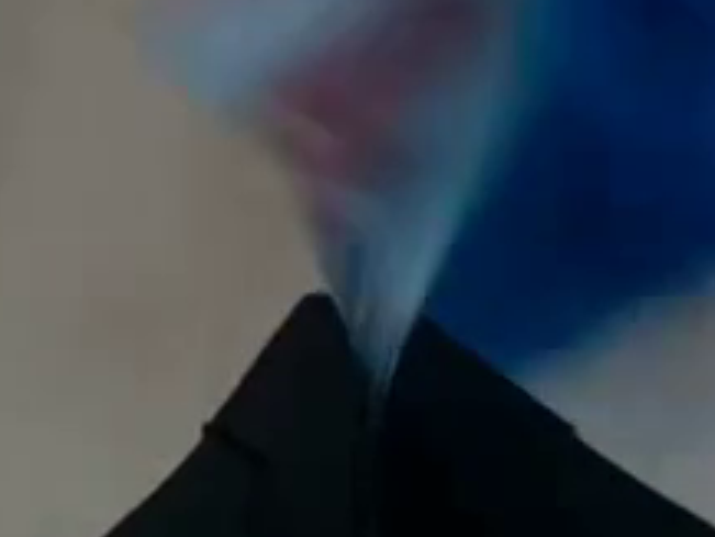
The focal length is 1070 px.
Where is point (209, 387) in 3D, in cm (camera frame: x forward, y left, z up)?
(32.3, 4.5, -3.5)

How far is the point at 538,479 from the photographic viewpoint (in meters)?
0.070

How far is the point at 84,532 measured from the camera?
0.318 metres

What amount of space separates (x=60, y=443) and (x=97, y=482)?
1.6cm

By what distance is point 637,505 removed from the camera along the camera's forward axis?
68 millimetres

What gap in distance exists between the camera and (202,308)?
32.3 cm

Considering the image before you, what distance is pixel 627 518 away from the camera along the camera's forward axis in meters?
0.066

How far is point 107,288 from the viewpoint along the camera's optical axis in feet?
1.048

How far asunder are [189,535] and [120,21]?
0.923 ft

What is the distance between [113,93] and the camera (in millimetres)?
320

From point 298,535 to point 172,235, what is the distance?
0.267 meters

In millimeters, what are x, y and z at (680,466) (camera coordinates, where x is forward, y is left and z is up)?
(342, -96, -59)

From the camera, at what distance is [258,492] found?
0.219 feet

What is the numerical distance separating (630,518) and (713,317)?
0.961 ft

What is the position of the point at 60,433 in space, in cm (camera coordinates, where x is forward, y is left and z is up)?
(31.7, 8.9, -4.9)

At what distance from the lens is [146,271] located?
32.1 centimetres
